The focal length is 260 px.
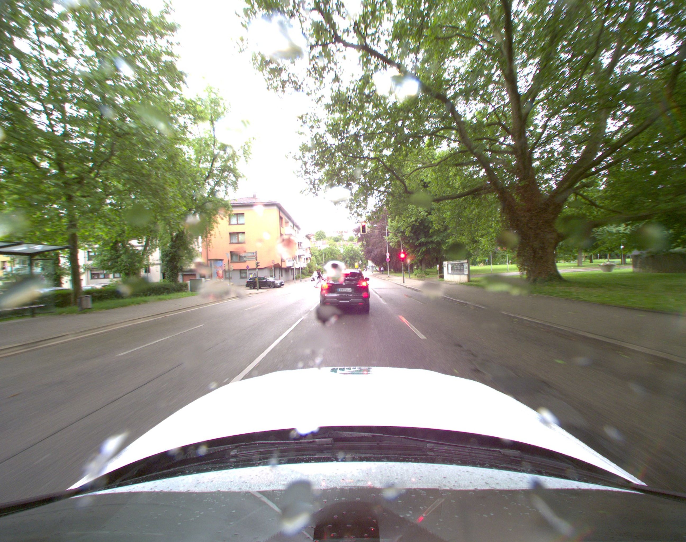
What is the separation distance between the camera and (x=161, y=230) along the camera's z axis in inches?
919

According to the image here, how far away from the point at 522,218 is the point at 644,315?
302 inches

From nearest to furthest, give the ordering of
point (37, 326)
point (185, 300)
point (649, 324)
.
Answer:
point (649, 324) → point (37, 326) → point (185, 300)

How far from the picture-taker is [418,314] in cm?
877

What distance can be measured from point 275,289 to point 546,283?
69.8ft

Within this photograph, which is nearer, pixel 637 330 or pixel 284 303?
pixel 637 330

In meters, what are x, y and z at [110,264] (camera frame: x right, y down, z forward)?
(-20.34, -0.45, 21.99)

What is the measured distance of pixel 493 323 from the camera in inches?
283

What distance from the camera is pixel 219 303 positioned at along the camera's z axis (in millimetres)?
15353

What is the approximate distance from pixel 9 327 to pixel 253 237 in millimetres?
30650

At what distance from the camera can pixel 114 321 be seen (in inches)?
357

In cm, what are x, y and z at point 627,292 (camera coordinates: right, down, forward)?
(1005, 82, 921)

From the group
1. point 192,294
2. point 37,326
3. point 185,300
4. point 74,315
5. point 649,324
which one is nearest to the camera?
point 649,324

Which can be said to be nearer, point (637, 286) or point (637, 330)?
point (637, 330)

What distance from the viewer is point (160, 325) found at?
864 centimetres

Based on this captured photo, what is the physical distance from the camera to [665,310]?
6477 mm

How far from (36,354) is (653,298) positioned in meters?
16.3

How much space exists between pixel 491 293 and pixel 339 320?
28.1 feet

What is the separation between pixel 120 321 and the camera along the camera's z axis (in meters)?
9.10

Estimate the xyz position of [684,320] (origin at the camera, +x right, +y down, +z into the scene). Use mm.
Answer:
(7532, 1119, 5736)

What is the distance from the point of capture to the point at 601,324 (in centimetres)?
591

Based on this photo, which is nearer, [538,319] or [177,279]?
[538,319]

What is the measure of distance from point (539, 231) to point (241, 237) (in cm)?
3608
